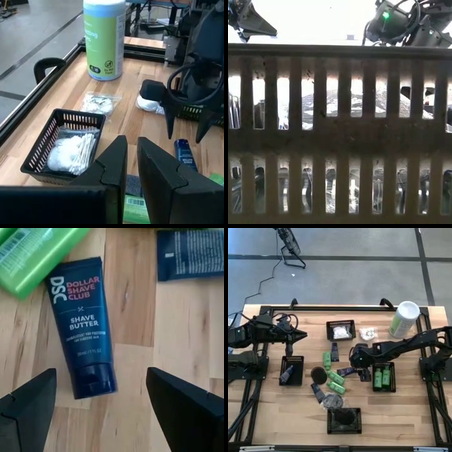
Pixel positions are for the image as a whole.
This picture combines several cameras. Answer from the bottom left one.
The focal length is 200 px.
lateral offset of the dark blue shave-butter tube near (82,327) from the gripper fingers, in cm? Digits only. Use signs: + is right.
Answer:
-1.3
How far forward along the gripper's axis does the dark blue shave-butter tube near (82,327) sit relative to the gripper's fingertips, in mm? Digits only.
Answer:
29
